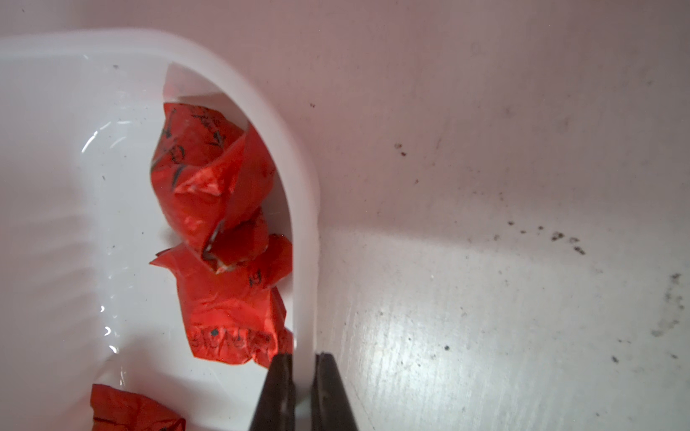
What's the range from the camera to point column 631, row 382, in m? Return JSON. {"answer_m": 0.119}
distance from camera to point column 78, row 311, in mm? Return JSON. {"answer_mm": 154}
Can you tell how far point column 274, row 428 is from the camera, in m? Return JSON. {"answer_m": 0.063}
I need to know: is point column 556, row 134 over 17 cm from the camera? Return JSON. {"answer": false}
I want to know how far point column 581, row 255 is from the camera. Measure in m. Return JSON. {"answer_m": 0.114}
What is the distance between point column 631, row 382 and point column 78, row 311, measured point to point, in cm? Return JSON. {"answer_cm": 26.8}
